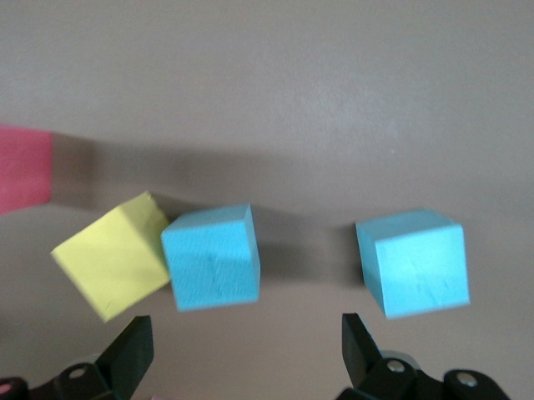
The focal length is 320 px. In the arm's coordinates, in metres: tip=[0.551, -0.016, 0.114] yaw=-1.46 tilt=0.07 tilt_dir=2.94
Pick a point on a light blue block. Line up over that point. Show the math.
Light blue block: pixel (412, 252)
Going straight down, the gripper lands at: (254, 273)
Error right in the image ≈ 0.108 m
Error up in the image ≈ 0.014 m
Image right, in the arm's axes = (cos(yaw), sin(yaw)) = (cos(-1.46), sin(-1.46)) = (0.111, -0.994)
Image up, in the arm's axes = (-sin(yaw), cos(yaw)) = (0.994, 0.111)
Move = error right × image right + error up × image up = 0.108 × (0.111, -0.994) + 0.014 × (0.994, 0.111) = (0.026, -0.106) m
New position = tip + move = (0.551, -0.016) + (0.026, -0.106) = (0.577, -0.122) m
Length of the move = √(0.026² + (-0.106)²) = 0.109 m
Lined up before the move (within 0.02 m)? 0.109 ≥ 0.02, so no
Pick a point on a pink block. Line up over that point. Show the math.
Pink block: pixel (25, 147)
Going straight down, the gripper lands at: (254, 273)
Error right in the image ≈ -0.170 m
Error up in the image ≈ 0.086 m
Image right, in the arm's axes = (cos(yaw), sin(yaw)) = (cos(-1.46), sin(-1.46)) = (0.111, -0.994)
Image up, in the arm's axes = (-sin(yaw), cos(yaw)) = (0.994, 0.111)
Move = error right × image right + error up × image up = -0.170 × (0.111, -0.994) + 0.086 × (0.994, 0.111) = (0.067, 0.179) m
New position = tip + move = (0.551, -0.016) + (0.067, 0.179) = (0.618, 0.163) m
Length of the move = √(0.067² + 0.179²) = 0.191 m
Lined up before the move (within 0.02 m)? 0.191 ≥ 0.02, so no
